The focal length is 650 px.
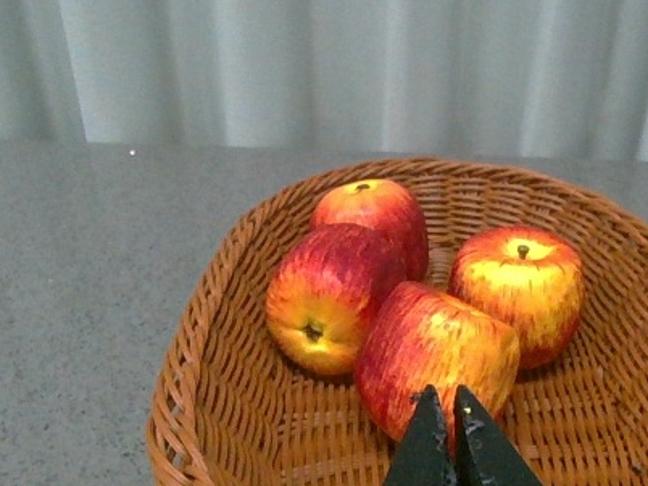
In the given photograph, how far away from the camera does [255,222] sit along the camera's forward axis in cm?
37.2

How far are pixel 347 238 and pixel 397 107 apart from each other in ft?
1.154

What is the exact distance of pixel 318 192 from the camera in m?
0.413

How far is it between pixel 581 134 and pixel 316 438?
0.490m

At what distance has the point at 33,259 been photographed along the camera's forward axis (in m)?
0.474

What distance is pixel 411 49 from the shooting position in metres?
0.613

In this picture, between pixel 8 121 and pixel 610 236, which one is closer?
pixel 610 236

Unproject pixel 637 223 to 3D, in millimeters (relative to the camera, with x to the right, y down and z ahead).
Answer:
(177, -11, 351)

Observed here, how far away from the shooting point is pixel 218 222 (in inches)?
20.41

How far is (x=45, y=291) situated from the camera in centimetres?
43.2

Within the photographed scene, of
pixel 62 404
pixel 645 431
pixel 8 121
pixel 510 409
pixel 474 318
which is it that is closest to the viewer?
pixel 474 318

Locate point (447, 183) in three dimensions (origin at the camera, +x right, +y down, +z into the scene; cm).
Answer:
(8.4, -4.0, 43.4)

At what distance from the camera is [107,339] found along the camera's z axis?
380mm

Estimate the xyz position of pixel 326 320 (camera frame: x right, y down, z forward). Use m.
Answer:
(0.002, 0.036, 0.298)

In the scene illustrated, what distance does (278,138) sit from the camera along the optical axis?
0.685 metres

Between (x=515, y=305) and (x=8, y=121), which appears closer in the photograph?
(x=515, y=305)

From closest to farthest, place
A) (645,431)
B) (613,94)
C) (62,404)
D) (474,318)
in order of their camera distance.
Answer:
(474,318) → (645,431) → (62,404) → (613,94)

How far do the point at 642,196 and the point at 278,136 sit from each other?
0.363 metres

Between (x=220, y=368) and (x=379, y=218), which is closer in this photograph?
(x=220, y=368)

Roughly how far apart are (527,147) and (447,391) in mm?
462

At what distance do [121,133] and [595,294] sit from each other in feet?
1.708

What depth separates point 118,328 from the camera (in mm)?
390

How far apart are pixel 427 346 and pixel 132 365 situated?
0.601 feet
